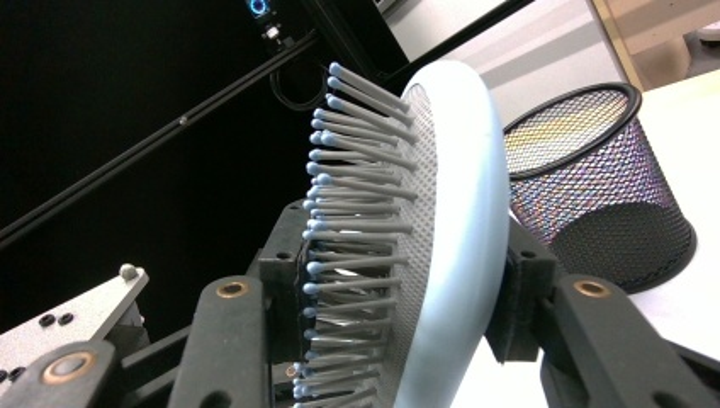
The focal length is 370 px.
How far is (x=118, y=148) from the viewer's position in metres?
1.168

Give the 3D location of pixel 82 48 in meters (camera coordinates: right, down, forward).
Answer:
(-0.864, -0.485, 1.144)

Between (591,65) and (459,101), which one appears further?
(591,65)

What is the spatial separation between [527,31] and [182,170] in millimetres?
1307

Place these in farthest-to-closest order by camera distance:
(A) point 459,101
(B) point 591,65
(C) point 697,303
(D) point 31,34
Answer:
(B) point 591,65 → (D) point 31,34 → (C) point 697,303 → (A) point 459,101

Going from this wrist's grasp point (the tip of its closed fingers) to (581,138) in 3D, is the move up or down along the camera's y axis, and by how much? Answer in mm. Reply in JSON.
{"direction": "up", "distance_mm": 47}

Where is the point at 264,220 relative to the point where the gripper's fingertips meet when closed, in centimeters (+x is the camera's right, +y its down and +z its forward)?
(-37.8, 5.7, 132.6)

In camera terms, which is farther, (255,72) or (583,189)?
(255,72)

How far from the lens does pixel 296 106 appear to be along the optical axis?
1517mm

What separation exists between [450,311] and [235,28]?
1.573 meters

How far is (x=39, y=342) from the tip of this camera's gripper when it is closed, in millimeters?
127

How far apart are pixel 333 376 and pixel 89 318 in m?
0.102

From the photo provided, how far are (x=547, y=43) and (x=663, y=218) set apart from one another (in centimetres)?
132.5

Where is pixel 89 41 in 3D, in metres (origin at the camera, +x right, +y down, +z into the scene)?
(-0.849, -0.510, 1.153)

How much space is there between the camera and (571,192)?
0.620ft

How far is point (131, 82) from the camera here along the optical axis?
1201mm

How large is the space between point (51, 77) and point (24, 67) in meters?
0.064

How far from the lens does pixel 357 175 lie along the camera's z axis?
87mm

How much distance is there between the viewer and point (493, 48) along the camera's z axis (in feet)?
4.628

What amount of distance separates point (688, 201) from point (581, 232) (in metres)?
0.099

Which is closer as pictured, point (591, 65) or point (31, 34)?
point (31, 34)

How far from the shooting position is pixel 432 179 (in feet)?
0.251

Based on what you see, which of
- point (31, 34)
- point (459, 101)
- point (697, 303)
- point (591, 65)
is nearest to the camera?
point (459, 101)

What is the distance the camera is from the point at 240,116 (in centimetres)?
140.2

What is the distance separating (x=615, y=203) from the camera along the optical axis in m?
0.188

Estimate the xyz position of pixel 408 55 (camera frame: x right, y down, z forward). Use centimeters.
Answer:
(22.6, -67.6, 167.6)

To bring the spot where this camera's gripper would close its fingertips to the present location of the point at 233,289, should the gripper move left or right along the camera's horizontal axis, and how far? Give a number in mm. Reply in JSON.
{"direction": "left", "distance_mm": 33}
